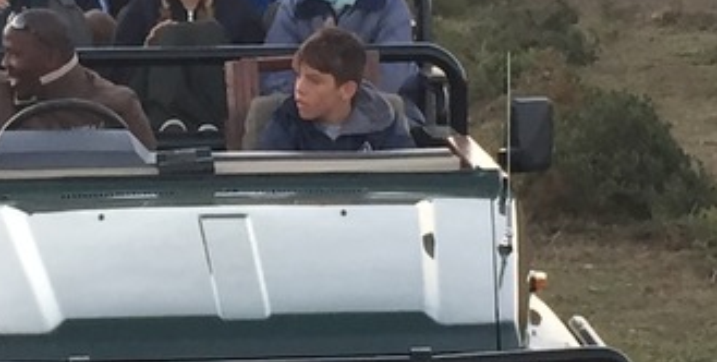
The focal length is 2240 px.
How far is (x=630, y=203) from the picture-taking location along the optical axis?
1054cm

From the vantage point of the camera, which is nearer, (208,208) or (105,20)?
(208,208)

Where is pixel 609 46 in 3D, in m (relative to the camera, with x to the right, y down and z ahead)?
(1.77, -0.95, 16.06)

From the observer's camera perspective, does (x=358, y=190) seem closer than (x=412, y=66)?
Yes

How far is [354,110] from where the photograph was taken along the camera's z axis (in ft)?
18.1

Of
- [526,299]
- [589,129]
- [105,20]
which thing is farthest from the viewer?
[589,129]

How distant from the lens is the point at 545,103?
5.46 metres

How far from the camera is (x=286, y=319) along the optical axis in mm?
4230

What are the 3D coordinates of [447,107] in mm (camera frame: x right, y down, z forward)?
(255, -210, 6462)

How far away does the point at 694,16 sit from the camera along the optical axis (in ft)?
55.9

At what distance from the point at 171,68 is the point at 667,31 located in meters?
10.6

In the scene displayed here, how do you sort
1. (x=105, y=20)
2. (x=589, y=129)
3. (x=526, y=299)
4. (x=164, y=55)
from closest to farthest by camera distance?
1. (x=526, y=299)
2. (x=164, y=55)
3. (x=105, y=20)
4. (x=589, y=129)

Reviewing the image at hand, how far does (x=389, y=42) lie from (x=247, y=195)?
5.75 ft

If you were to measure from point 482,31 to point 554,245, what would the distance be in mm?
5607

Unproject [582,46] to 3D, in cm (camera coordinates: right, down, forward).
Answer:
(153, -92, 1543)

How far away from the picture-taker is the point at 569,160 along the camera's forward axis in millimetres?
10690

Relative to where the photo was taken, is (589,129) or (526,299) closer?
(526,299)

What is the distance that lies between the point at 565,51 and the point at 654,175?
4.67m

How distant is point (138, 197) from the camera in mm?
4941

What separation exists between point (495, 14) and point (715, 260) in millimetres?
6963

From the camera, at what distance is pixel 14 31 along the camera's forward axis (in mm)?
5431

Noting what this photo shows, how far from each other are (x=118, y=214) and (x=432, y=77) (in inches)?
78.1

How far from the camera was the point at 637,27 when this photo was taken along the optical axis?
1692cm
